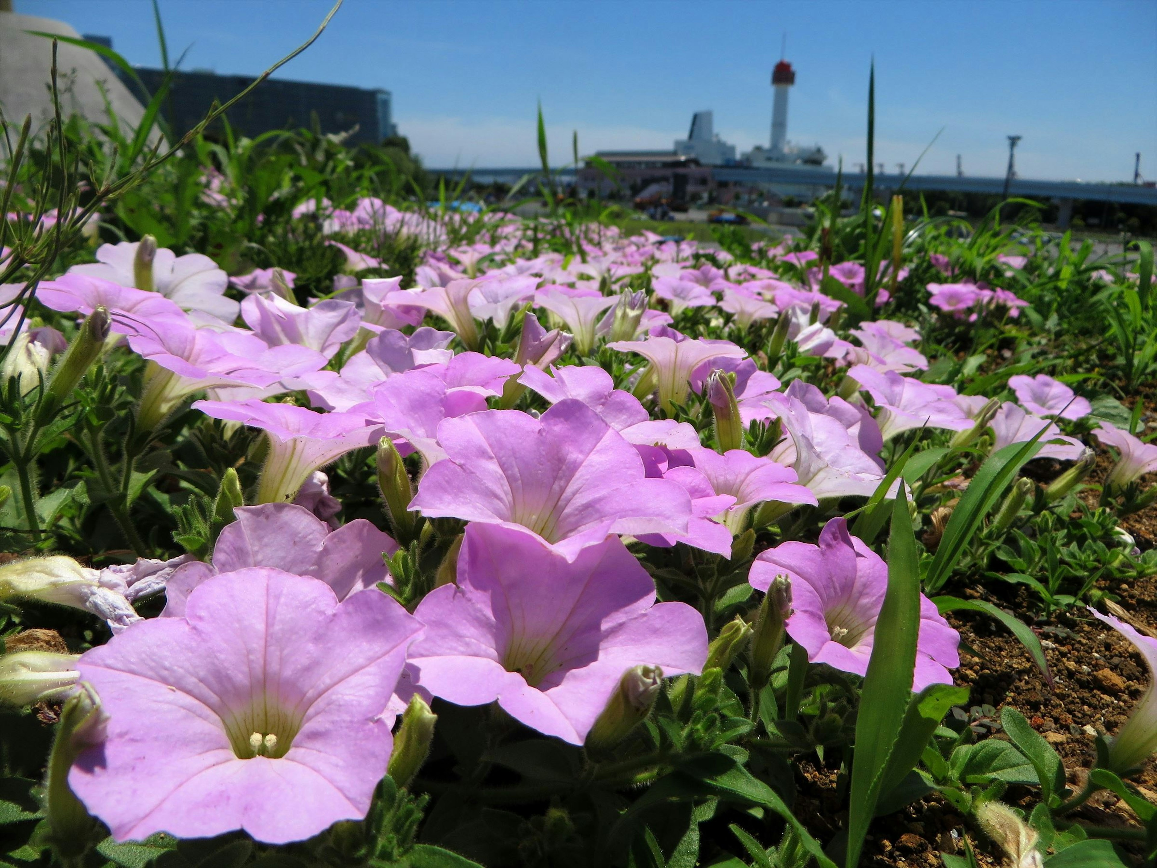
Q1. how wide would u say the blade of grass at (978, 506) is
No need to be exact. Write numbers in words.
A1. One centimetre.

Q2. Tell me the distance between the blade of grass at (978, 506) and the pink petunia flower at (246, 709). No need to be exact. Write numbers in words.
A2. Twenty-one centimetres.

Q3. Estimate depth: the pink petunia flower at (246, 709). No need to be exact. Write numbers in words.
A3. Seventeen centimetres.

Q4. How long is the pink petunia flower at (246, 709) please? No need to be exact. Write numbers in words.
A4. Seven centimetres.

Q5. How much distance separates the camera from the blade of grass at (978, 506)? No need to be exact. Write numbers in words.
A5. Twenty-eight centimetres.

